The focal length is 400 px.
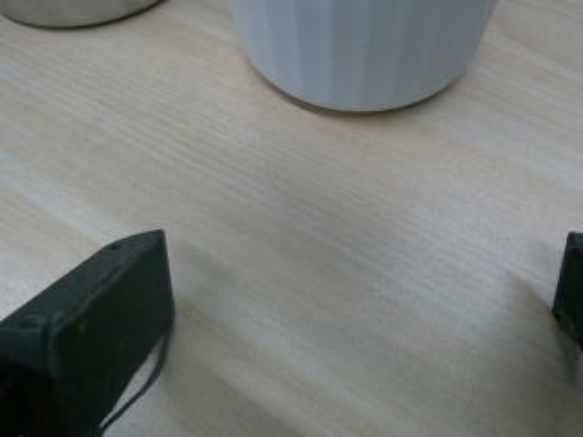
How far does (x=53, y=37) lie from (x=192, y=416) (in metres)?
0.14

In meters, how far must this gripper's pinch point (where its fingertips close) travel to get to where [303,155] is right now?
0.03

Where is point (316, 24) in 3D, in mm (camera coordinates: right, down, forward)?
(6, -47, 94)

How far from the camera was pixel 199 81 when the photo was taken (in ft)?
0.44

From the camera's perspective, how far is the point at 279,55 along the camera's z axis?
0.362ft

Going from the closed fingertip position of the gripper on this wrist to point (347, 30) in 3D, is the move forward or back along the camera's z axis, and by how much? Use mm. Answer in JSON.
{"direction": "back", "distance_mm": 18}

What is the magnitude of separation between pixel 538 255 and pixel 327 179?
0.06 m

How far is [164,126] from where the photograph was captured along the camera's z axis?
127 millimetres

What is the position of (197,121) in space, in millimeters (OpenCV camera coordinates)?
(-29, -31, 127)

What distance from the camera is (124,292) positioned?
6.9 centimetres

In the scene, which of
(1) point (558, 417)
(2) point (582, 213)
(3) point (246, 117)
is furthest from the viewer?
(3) point (246, 117)

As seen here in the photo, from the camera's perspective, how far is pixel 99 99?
0.13 metres

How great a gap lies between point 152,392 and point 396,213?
0.07 metres

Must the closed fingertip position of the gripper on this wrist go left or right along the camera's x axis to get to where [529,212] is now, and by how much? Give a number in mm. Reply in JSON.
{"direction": "right", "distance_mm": 46}

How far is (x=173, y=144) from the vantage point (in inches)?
4.85

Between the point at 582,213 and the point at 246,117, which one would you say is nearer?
the point at 582,213

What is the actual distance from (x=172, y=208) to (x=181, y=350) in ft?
0.13

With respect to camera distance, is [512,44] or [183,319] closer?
[183,319]

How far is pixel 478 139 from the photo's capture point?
4.54 inches

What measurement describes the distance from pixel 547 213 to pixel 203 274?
94 millimetres

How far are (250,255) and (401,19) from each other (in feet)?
0.22

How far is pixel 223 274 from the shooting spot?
10.3cm

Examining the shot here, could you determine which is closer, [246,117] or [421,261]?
[421,261]

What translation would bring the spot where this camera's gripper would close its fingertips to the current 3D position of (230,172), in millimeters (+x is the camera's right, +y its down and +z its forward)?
(-36, -20, 6)

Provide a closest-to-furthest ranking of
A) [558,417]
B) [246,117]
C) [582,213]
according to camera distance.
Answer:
[558,417] < [582,213] < [246,117]

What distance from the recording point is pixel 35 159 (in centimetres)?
12.5

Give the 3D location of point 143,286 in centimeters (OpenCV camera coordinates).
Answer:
(-2.7, 1.2, 7.4)
